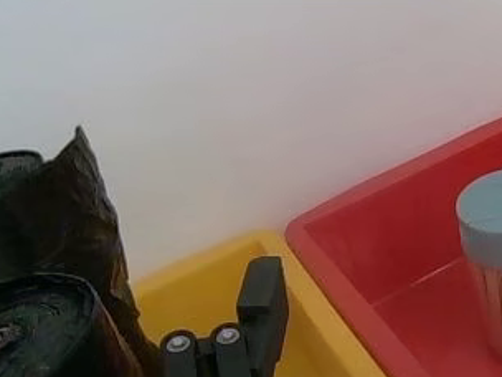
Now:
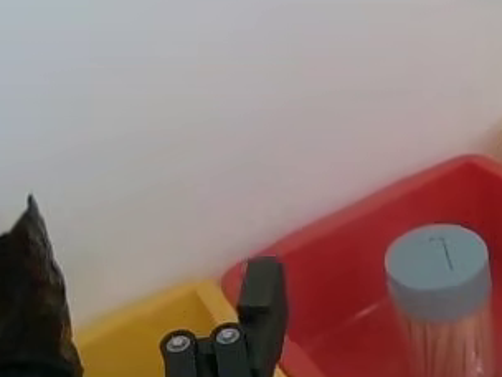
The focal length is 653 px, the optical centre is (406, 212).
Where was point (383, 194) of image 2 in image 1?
[459, 141]
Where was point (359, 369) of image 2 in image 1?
[432, 326]
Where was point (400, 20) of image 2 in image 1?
out of view
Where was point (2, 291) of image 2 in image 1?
[48, 221]
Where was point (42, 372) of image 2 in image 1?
[57, 286]
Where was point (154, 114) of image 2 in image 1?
[213, 53]
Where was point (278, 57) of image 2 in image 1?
out of view
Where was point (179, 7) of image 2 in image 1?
out of view
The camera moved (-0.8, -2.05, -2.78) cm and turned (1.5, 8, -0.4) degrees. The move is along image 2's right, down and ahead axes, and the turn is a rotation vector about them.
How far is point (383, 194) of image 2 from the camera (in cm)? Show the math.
Same point in image 1: (459, 141)
Lens distortion: small
With the camera's turn undone = (459, 141) rotated by (-1.5, -8, 0.4) degrees = (368, 158)
Shift in y = 158 - 194 = -36 px
Pixels from centre = 158 - 212 = -54 px
Depth = (focal length × move down - pixels from centre × move ahead) / shift = (653 × (-2.05) - (-54) × (-2.78)) / (-36) = (-1338.65 - 150.12) / (-36) = -1488.77 / (-36) = 41.4 cm
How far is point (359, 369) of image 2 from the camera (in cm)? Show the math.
Same point in image 1: (432, 326)
Lens distortion: small
With the camera's turn undone = (432, 326) rotated by (-1.5, -8, 0.4) degrees = (340, 344)
Shift in y = 344 - 369 = -25 px
Pixels from centre = 344 - 212 = 132 px
Depth = (focal length × move down - pixels from centre × move ahead) / shift = (653 × (-2.05) - 132 × (-2.78)) / (-25) = (-1338.65 - (-366.96)) / (-25) = -971.69 / (-25) = 38.9 cm
